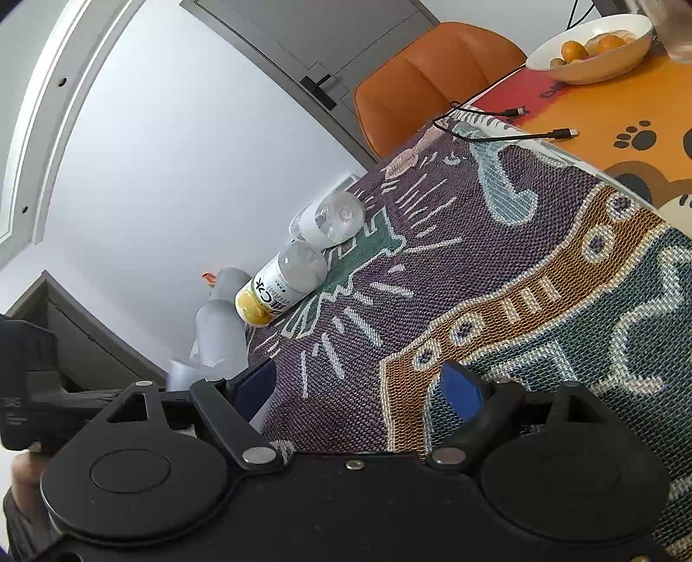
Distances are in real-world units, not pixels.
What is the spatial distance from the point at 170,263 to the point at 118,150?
90.2 cm

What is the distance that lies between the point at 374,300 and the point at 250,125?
1.680 metres

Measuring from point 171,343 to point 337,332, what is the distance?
269.0 cm

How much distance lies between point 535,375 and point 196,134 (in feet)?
6.517

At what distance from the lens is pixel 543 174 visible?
182 mm

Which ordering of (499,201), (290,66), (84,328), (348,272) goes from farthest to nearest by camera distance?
(84,328) > (290,66) > (348,272) > (499,201)

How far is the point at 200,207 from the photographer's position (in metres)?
1.811

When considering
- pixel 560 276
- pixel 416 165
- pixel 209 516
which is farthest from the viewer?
pixel 416 165

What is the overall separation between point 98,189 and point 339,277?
2335 millimetres

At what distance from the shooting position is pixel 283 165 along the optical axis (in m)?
1.691

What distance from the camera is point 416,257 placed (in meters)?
0.262

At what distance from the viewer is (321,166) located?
1.695m

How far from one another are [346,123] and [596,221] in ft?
5.402

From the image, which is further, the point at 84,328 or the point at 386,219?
the point at 84,328

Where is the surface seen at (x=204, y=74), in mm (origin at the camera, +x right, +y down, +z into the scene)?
(-837, -1193, 1358)

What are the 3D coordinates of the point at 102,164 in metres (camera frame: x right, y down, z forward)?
(-1.727, -0.850, 1.582)

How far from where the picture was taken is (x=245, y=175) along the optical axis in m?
1.719

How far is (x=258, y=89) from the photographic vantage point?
1434 mm

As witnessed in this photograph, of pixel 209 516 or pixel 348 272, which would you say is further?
pixel 348 272

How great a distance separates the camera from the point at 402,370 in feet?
0.629

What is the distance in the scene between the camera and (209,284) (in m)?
1.995

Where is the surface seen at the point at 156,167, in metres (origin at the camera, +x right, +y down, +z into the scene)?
(-1.241, -0.765, 1.643)

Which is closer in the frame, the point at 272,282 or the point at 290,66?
the point at 272,282
